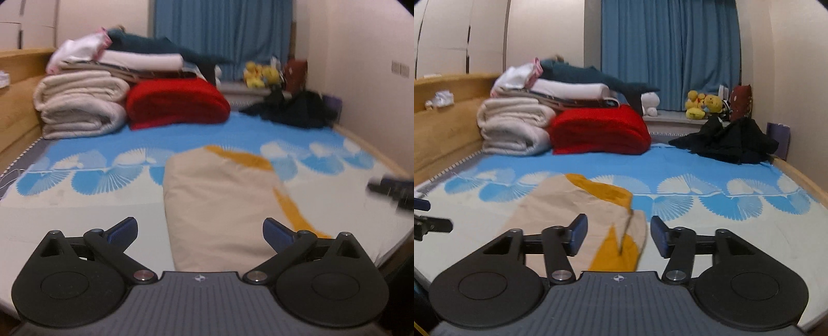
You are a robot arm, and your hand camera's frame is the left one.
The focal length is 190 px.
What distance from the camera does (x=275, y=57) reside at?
2.00 metres

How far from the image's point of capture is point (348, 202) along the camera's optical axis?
52.7 cm

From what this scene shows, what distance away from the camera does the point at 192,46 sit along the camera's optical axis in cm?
184.6

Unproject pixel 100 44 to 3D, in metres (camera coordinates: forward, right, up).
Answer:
(0.828, -0.605, 0.761)

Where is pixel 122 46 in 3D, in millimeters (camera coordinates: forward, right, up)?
(941, -500, 792)

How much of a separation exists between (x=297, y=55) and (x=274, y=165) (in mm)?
1657

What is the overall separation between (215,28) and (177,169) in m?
2.11

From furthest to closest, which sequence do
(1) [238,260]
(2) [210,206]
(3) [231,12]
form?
(3) [231,12], (2) [210,206], (1) [238,260]

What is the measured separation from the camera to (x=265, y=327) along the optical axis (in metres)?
0.04

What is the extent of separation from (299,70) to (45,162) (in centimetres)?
206.3

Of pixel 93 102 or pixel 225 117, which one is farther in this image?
pixel 225 117

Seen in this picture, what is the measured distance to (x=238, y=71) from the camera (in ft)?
6.80

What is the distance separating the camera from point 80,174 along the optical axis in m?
0.63

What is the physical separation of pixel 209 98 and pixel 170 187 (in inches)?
28.08

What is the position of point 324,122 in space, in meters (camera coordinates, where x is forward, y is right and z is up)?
(1.176, 0.887, 0.375)

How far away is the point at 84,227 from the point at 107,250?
455 millimetres

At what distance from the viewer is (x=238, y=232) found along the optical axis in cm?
34.3

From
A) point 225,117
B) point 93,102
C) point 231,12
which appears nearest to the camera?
point 93,102

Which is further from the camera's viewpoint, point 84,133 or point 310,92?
point 310,92

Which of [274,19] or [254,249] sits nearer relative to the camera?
[254,249]

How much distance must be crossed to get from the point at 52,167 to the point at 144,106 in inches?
22.40

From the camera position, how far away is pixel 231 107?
1.46 m

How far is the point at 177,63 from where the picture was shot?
0.97m
